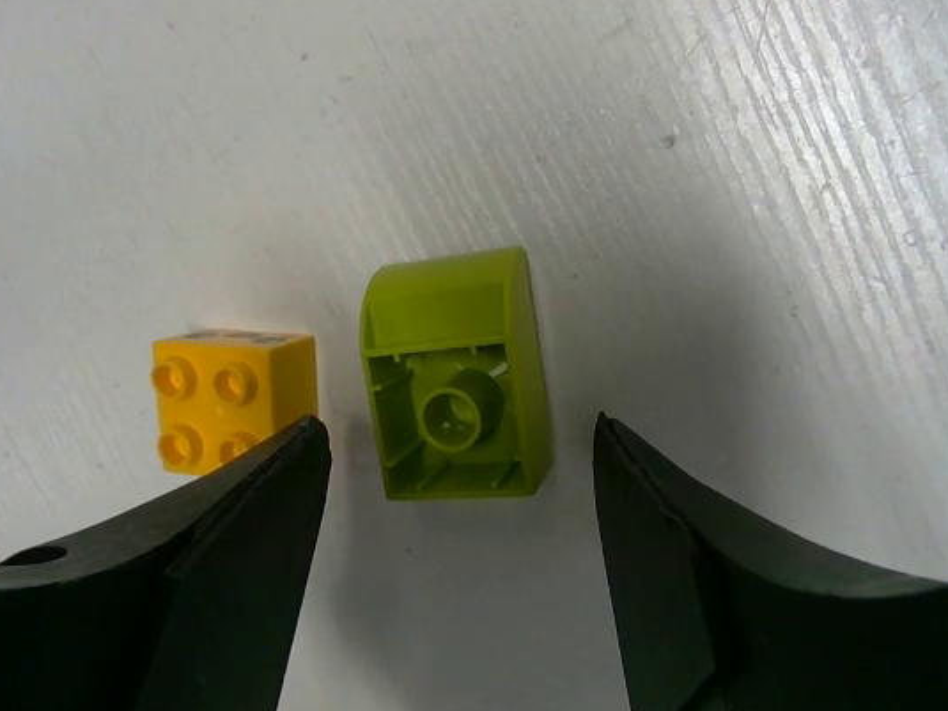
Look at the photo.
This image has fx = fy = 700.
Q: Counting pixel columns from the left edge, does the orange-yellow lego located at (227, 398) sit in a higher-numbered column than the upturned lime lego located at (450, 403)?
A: No
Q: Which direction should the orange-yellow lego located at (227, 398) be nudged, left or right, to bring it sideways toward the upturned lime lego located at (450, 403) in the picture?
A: Right
